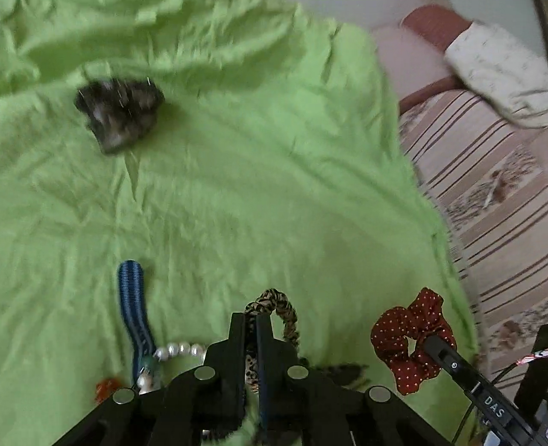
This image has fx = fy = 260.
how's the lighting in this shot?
a bit dim and soft
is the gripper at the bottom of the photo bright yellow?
no, it's black
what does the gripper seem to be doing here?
it looks like it's picking up or sorting small accessories laid out on a cloth.
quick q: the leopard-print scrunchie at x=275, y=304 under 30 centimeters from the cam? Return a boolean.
True
